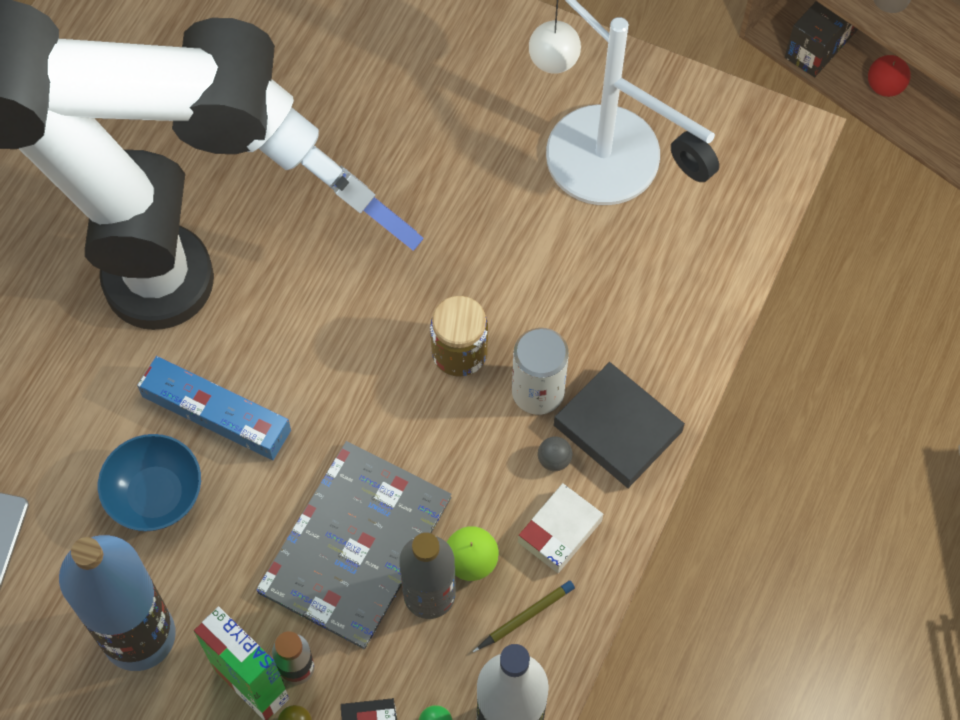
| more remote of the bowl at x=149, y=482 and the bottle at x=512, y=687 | The bowl. |
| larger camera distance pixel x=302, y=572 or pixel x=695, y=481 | Pixel x=695, y=481. |
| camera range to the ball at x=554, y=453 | 2.14 metres. |
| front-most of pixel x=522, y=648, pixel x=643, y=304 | Pixel x=522, y=648. |
